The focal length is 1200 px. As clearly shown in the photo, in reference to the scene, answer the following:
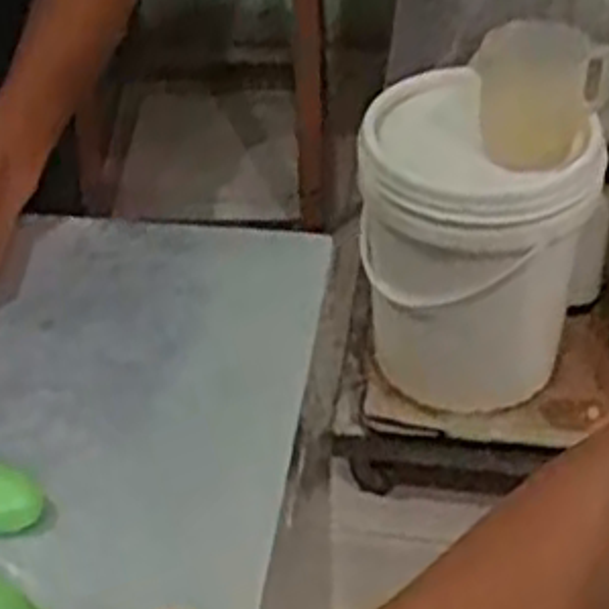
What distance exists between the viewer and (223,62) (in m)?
2.397

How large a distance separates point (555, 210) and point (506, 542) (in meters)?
1.032

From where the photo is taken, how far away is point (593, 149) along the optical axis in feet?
4.783

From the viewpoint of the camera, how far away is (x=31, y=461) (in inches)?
26.30

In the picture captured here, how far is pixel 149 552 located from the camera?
2.092 ft

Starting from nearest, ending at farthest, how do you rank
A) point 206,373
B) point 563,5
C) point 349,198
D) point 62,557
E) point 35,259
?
point 62,557 → point 206,373 → point 35,259 → point 563,5 → point 349,198

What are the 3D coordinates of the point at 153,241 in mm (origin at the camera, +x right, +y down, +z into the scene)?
(-106, -45, 841)

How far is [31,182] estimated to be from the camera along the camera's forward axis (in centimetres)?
88.1

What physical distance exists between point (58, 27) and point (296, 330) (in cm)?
31.4

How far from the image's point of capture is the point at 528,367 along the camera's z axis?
5.446 ft

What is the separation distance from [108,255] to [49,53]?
18.1 cm

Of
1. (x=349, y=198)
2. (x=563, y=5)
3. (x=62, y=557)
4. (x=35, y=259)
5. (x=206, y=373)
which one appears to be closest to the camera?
(x=62, y=557)

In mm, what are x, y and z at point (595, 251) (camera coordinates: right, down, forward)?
(407, -74, 1723)

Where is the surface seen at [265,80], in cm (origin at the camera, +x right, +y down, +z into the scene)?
(-7.8, -44.9, 240.3)

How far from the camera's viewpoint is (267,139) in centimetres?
229.9

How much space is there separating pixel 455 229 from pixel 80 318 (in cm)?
81.6

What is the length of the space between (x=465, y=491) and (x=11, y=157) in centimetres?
103.6

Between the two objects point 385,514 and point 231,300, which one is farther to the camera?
point 385,514

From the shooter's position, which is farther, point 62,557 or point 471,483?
point 471,483

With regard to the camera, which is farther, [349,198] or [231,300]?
[349,198]

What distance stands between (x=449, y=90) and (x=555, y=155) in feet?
0.647

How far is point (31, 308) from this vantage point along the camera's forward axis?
30.43 inches

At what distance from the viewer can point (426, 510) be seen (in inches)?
68.19
